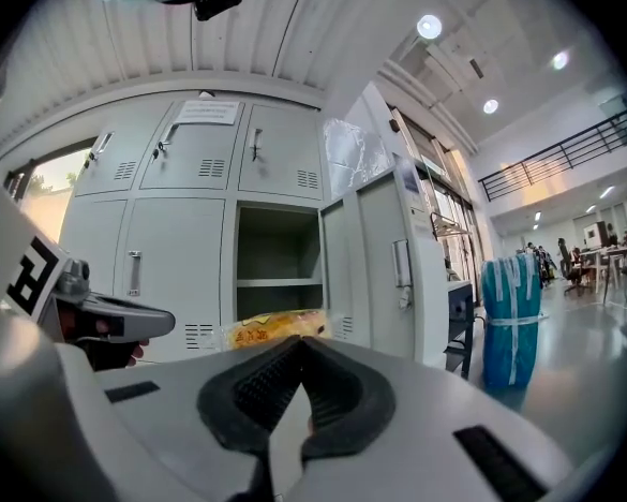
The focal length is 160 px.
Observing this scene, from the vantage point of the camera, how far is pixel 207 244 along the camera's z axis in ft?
1.125

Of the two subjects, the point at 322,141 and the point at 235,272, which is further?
the point at 322,141

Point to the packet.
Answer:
[275,327]

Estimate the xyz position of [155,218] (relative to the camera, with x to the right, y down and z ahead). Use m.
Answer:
(-0.388, -0.082, 0.297)

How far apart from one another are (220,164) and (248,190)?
117 millimetres

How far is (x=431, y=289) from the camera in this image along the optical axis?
0.460 m

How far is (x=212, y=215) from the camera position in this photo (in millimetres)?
358

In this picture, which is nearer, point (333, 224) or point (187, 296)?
point (187, 296)

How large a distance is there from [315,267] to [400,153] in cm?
183.1

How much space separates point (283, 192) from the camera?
0.446 metres

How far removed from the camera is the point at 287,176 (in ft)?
1.512

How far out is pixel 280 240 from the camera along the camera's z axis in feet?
2.706

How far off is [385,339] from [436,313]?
292mm

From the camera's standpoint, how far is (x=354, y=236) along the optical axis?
14.74 inches

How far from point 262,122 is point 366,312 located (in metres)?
0.661

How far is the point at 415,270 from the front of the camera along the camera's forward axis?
0.857 feet

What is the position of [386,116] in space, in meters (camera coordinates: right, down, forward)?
(1.006, -1.816, 1.735)

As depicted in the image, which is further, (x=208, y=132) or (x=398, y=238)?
(x=208, y=132)
